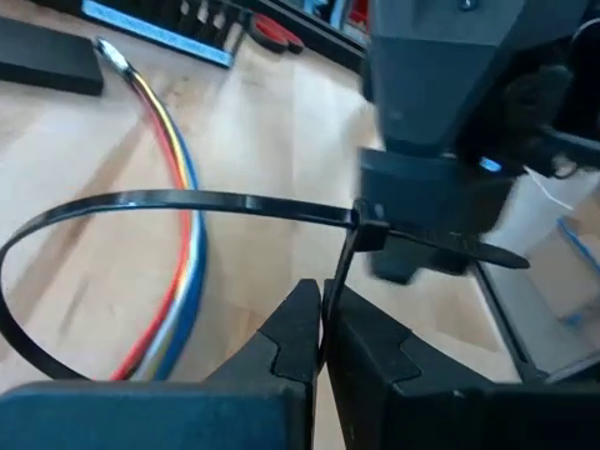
1. I want to know how far point <486, 289> is from the camera. In cm, please. Just the number.
27.9
2. Estimate the distance from the camera to point <540, 216>. In cm, please. Just the number.
286.7
3. How far is point <546, 293> from me, looking through this camera? In cm, please. Just the number.
253.6
